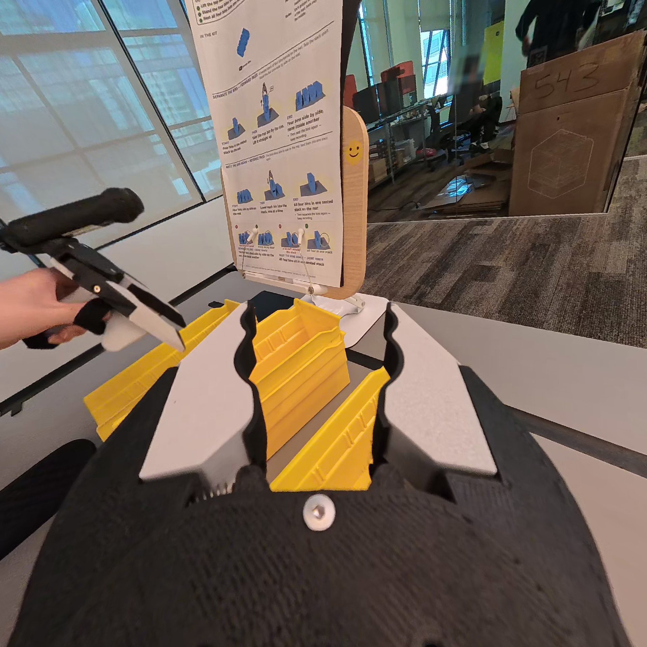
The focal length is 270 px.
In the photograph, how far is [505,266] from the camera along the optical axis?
176.1cm

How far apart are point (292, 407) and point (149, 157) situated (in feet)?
10.69

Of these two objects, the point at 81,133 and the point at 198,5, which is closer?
the point at 198,5

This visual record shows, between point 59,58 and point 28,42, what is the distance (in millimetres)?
158

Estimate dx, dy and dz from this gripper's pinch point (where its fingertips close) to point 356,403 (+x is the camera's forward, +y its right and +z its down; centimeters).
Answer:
(13.2, 3.6, 9.7)

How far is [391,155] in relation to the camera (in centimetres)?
404.6

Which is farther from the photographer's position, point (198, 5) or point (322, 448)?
point (198, 5)

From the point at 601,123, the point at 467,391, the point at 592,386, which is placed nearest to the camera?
the point at 467,391

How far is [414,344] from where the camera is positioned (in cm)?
10.0

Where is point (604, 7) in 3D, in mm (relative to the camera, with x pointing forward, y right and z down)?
(3719, 3843, -4328)

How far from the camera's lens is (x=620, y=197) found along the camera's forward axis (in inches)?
79.58

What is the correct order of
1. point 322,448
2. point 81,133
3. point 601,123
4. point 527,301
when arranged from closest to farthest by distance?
point 322,448 → point 527,301 → point 601,123 → point 81,133

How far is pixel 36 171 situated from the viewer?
2109 mm

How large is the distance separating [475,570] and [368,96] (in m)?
4.85

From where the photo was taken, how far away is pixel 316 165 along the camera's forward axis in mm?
357

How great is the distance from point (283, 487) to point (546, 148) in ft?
8.72

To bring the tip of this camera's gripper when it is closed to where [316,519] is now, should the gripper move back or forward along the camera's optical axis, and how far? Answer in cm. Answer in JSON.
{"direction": "back", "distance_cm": 10.0}

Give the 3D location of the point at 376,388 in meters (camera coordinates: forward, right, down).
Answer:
(0.303, 0.059, 0.072)

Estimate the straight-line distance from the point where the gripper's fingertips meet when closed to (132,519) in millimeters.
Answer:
118

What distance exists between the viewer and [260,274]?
510 millimetres

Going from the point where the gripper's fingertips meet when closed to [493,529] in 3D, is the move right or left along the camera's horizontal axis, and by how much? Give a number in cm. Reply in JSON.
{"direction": "right", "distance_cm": 3.4}

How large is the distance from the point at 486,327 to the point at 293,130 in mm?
409

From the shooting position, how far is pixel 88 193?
2344 mm

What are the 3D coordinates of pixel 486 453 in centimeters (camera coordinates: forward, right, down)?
(6.4, 3.8, 3.1)

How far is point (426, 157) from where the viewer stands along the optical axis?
4.43 m

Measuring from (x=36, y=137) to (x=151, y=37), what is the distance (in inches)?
53.65

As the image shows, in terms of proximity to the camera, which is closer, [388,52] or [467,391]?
[467,391]
